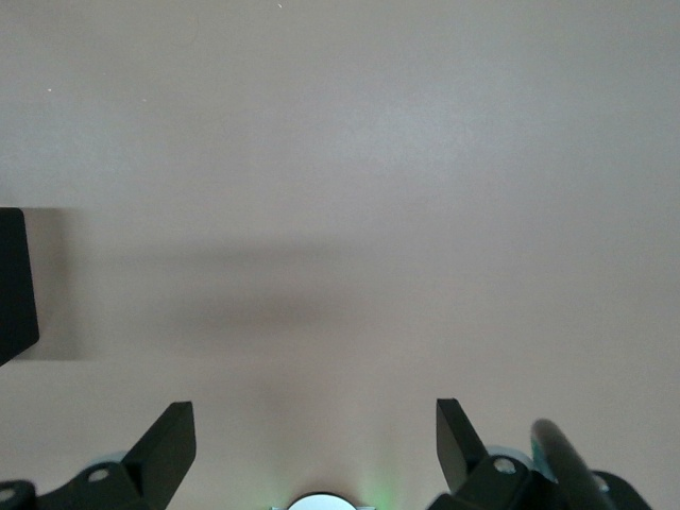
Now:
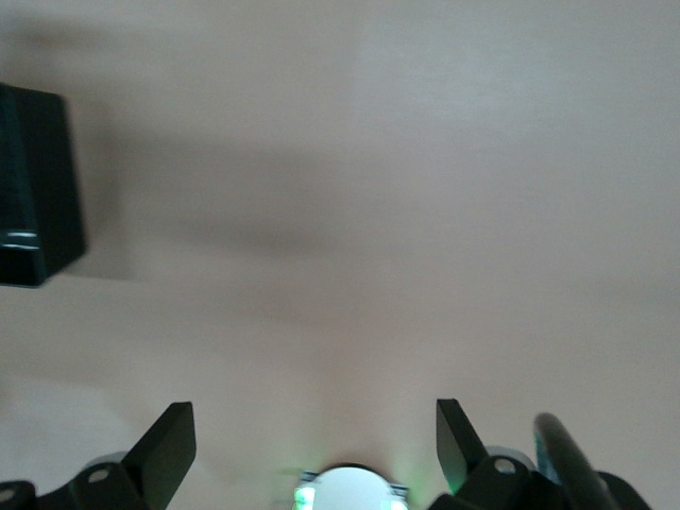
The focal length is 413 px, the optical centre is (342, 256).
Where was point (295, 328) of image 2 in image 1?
[243, 363]
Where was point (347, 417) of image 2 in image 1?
[307, 444]
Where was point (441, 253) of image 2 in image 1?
[356, 272]
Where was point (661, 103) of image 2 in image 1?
[501, 120]
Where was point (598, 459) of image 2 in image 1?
hidden
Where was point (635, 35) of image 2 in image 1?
[465, 73]
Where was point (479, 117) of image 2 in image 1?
[361, 153]
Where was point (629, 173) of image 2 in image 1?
[494, 178]
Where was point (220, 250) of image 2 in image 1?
[166, 301]
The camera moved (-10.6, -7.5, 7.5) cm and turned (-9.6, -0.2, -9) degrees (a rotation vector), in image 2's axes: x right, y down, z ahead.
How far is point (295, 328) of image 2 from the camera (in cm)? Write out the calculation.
Match in image 1: (243, 363)
Lens distortion: small
Without the rotation = (243, 363) rotated by (9.6, 0.2, 9) degrees = (237, 276)
Parallax in x = 237 - 295 = -58 px
Pixels from centre = 237 - 342 = -105 px
Depth = (focal length × move right - pixels from centre × move ahead) / parallax = (413 × (-10.6) - (-105) × 7.5) / (-58) = (-4377.8 - (-787.5)) / (-58) = -3590.3 / (-58) = 61.9 cm
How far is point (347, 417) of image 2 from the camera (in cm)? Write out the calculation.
Match in image 1: (307, 444)
Lens distortion: small
Without the rotation = (307, 444) rotated by (9.6, 0.2, 9) degrees = (288, 359)
Parallax in x = 288 - 347 = -59 px
Pixels from centre = 288 - 342 = -54 px
Depth = (focal length × move right - pixels from centre × move ahead) / parallax = (413 × (-10.6) - (-54) × 7.5) / (-59) = (-4377.8 - (-405)) / (-59) = -3972.8 / (-59) = 67.3 cm
